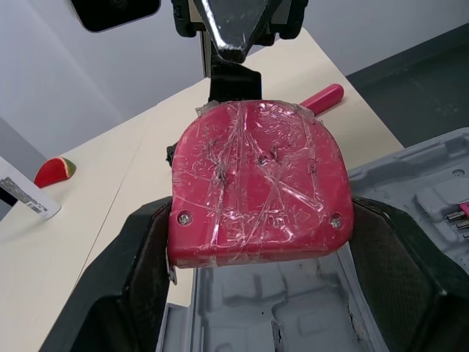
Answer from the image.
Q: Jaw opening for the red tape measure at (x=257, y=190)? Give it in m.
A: roughly 0.055m
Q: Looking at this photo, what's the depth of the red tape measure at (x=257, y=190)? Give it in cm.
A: roughly 8.8cm
